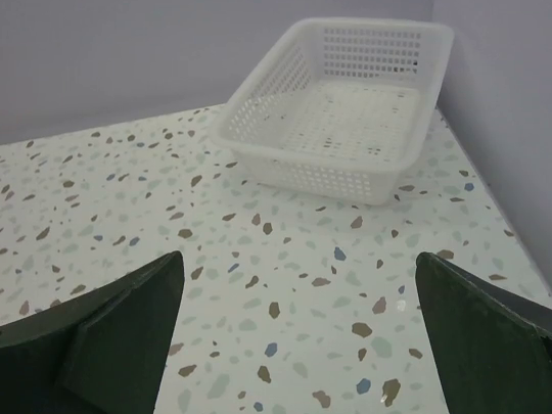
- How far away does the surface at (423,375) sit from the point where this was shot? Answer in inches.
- 15 in
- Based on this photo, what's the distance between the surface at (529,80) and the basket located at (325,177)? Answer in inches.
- 10 in
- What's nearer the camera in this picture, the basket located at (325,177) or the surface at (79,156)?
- The basket located at (325,177)
